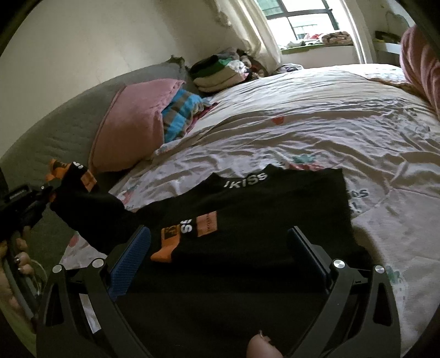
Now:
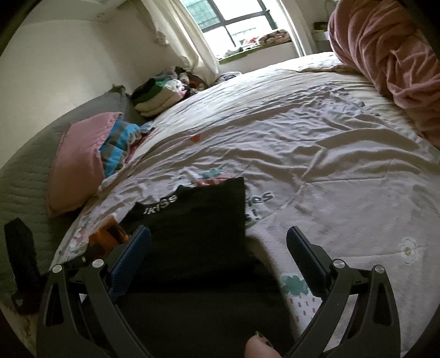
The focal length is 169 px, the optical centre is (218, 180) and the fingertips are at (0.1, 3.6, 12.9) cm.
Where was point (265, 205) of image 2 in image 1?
[362, 200]
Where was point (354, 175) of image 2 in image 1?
[426, 191]
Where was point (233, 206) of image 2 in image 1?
[335, 196]
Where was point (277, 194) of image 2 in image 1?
[372, 192]
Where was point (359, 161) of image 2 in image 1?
[429, 180]
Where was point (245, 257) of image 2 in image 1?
[355, 247]
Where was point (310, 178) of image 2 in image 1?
[396, 185]
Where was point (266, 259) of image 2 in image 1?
[372, 250]
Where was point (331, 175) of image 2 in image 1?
[411, 186]
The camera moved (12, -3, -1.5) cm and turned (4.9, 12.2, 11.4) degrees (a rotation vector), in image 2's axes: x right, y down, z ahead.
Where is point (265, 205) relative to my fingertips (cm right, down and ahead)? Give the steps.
Same point in image 1: (362, 200)
Lens distortion: too large to triangulate
Depth ≈ 26.1 cm
Right of the camera ≈ 7.4 cm
Down from the camera ≈ 3.8 cm
Offset = (right, down, depth) − fingertips = (7.4, 3.8, 26.1) − (0.1, 3.6, 12.9) = (7.3, 0.2, 13.2) cm
Between the fingers? no
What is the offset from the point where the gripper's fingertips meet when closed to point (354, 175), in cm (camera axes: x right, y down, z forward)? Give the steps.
Same point in image 1: (426, 191)
Lens distortion: too large to triangulate
Depth ≈ 20.1 cm
Right of the camera ≈ 21.2 cm
Down from the camera ≈ -0.9 cm
Offset = (right, down, depth) − fingertips = (21.2, -0.9, 20.1) − (0.1, 3.6, 12.9) = (21.1, -4.5, 7.2) cm
Between the fingers? no
